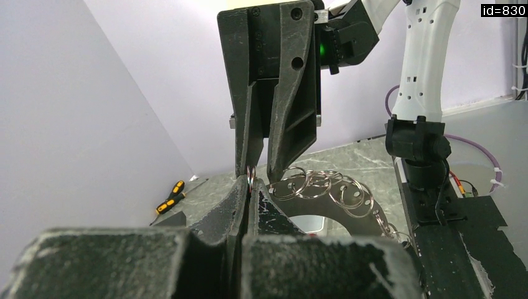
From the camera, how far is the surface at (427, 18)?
around 40.3 centimetres

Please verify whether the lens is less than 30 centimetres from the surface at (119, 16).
no

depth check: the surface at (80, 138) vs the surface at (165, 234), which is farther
the surface at (80, 138)

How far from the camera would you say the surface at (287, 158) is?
around 17.7 centimetres

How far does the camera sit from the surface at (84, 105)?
around 73.2 centimetres

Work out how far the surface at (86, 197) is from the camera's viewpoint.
around 68.9 centimetres

